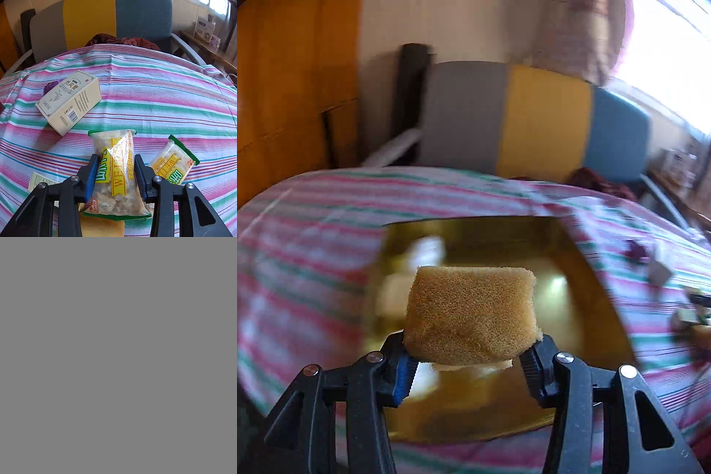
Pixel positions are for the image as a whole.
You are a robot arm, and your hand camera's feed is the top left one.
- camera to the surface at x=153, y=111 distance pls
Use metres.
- 0.184 metres
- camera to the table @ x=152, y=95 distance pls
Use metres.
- 0.203 metres
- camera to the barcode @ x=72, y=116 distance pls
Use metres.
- 0.155 metres
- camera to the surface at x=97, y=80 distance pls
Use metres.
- 0.160 metres
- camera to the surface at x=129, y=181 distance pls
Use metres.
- 0.084 metres
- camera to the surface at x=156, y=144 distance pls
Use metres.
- 0.152 metres
